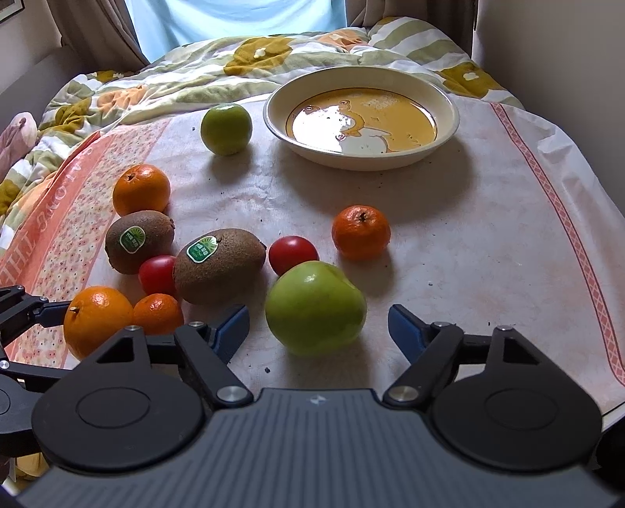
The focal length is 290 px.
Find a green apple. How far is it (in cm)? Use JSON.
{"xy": [315, 311], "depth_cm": 14.0}
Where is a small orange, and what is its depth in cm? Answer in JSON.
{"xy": [361, 230], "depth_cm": 18.6}
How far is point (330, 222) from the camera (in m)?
0.228
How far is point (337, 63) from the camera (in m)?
0.733
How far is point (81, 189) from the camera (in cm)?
30.5
